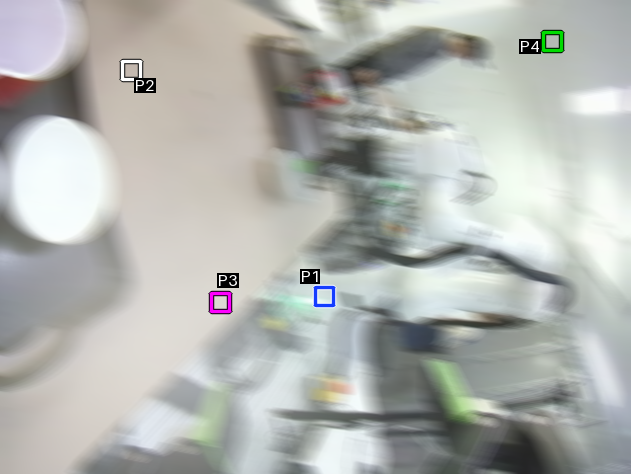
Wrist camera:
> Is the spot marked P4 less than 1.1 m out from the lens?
no
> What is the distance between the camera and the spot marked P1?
roughly 0.992 m
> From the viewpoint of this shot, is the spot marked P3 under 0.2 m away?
no
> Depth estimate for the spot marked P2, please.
roughly 0.391 m
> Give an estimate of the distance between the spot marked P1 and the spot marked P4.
roughly 3.798 m
